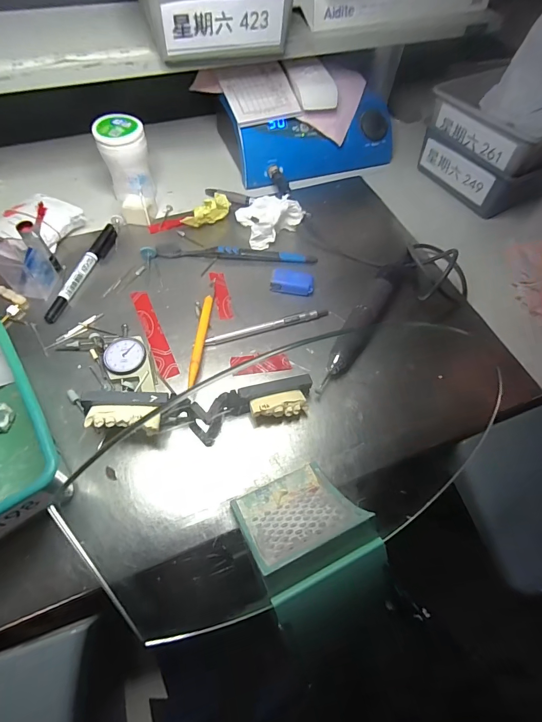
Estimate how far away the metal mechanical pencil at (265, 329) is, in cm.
37.7
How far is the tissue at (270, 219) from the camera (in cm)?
44.9
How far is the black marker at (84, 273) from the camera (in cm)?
39.5
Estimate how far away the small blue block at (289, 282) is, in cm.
40.7
